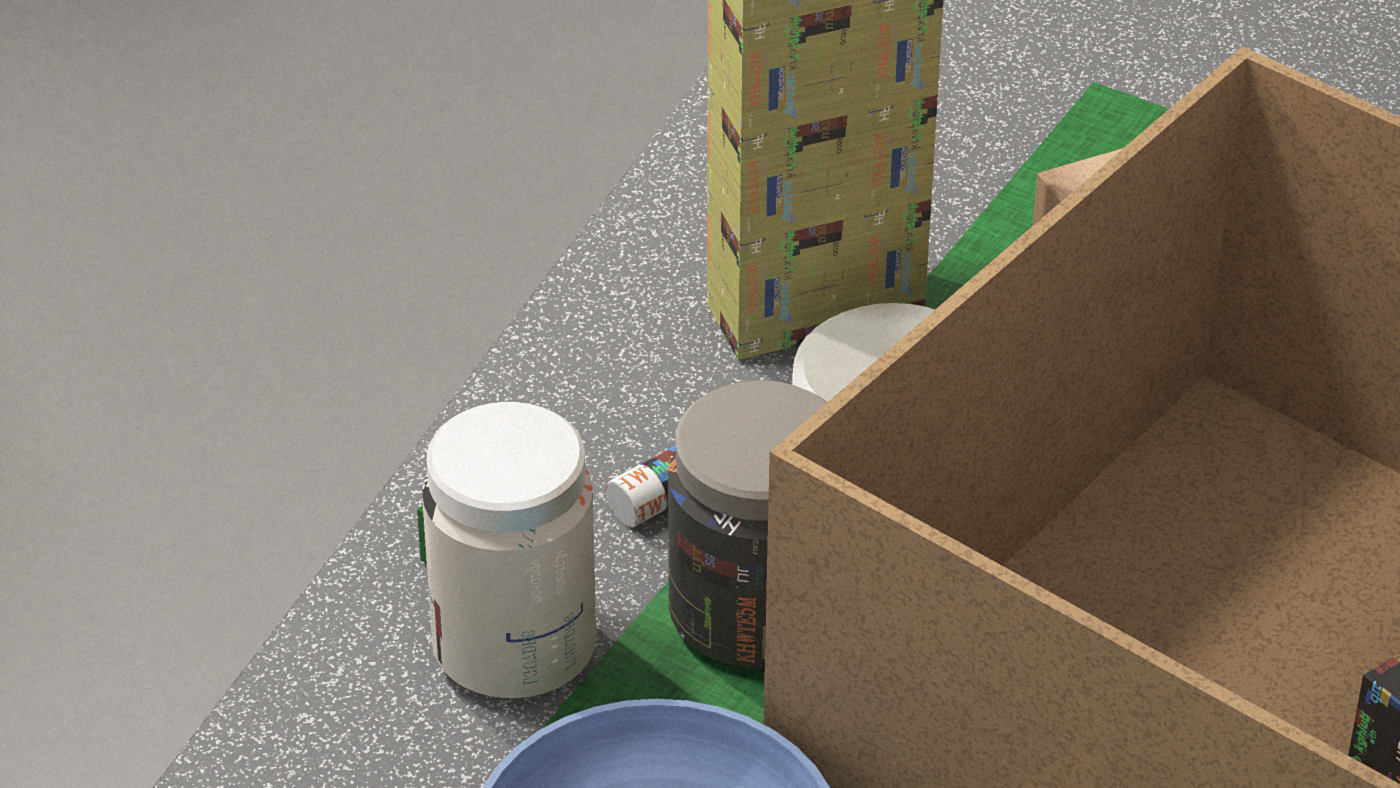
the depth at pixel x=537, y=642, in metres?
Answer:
1.34
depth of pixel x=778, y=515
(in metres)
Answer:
1.24
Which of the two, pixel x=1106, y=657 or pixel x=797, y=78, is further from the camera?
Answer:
pixel x=797, y=78
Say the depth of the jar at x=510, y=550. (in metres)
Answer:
1.31
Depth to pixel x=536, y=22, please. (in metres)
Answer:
2.74
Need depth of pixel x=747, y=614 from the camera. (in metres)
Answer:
1.35
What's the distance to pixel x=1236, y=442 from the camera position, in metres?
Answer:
1.47
